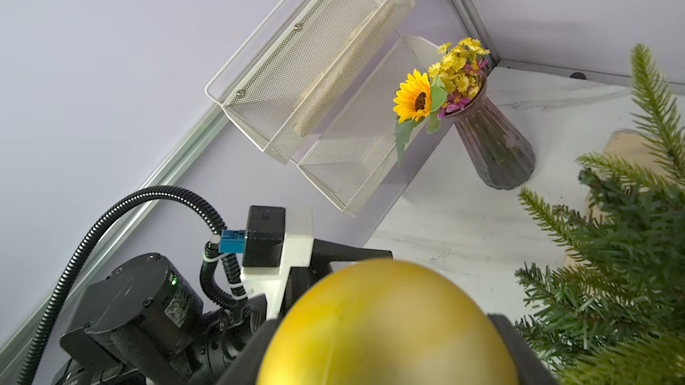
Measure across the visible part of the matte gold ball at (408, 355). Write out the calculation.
Real size ≈ 5.3 cm
Edge pixels: (264, 355), (509, 355)
Size in the image = 509 − 264 = 245 px
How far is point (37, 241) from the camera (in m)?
0.479
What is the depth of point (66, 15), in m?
0.434
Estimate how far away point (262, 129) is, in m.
0.571
